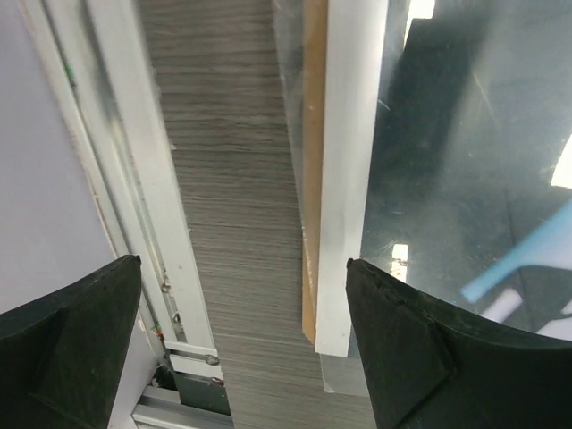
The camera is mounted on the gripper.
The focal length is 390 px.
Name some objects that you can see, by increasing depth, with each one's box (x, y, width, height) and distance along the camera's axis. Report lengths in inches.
- white metal frame: [315, 0, 73, 357]; 4.6 in
- white plastic strip: [88, 0, 126, 348]; 5.7 in
- white metal frame: [22, 0, 195, 357]; 8.3 in
- white plastic strip: [40, 1, 137, 340]; 8.4 in
- white plastic strip: [164, 341, 54, 17]; 11.2 in
- white plastic strip: [170, 354, 53, 26]; 11.8 in

